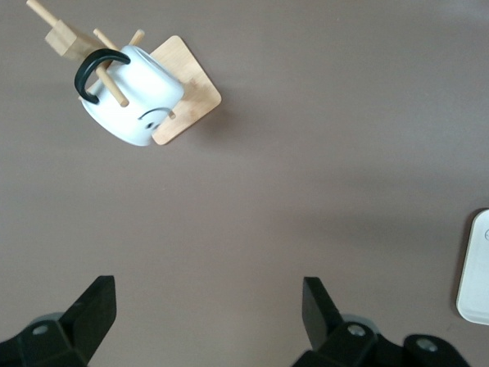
gap between jaw tips and the cup seen at (137, 96), in cm?

My estimate: 25.2 centimetres.

